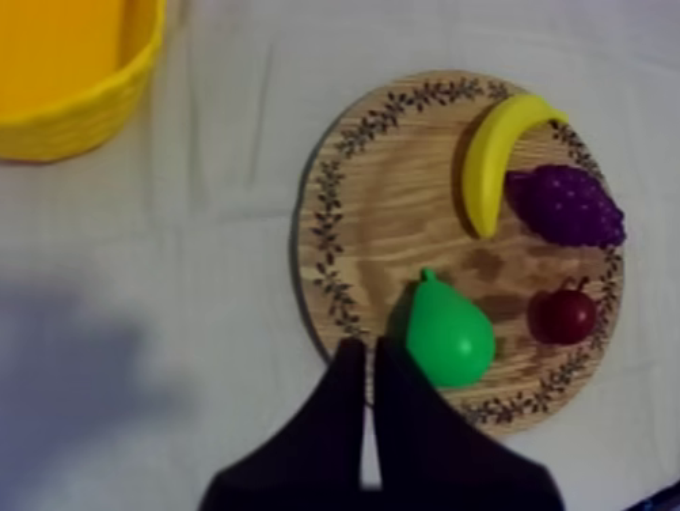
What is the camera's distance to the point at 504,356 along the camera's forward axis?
1.466ft

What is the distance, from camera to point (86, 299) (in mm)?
371

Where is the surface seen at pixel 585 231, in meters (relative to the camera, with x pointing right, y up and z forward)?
(0.225, 0.022, 0.445)

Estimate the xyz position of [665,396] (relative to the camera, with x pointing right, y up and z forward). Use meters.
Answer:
(0.366, -0.159, 0.495)

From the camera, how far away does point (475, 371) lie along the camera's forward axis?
1.248 feet

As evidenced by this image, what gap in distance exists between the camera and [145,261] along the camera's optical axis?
0.39 metres

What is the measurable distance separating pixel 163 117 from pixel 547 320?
1.238 feet

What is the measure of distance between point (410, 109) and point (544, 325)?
0.23 meters

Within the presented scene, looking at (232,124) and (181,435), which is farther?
(232,124)

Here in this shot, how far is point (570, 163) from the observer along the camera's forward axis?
1.631 feet

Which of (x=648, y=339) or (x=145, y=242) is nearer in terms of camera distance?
(x=145, y=242)

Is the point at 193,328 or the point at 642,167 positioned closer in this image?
the point at 193,328

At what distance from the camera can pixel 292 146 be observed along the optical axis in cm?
43.3

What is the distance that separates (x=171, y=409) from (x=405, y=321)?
19.9 cm

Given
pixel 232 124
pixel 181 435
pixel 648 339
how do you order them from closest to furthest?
pixel 181 435 → pixel 232 124 → pixel 648 339

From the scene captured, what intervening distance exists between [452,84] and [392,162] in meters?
0.11

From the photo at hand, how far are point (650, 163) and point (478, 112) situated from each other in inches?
9.72

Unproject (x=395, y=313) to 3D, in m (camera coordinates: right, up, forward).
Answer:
(0.045, -0.047, 0.424)

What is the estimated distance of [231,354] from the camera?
15.37 inches

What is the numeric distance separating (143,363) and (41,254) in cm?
11.9

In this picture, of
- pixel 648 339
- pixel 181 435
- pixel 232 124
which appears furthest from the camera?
pixel 648 339

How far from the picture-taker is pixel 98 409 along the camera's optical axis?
35.8cm

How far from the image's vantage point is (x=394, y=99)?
45.1 centimetres
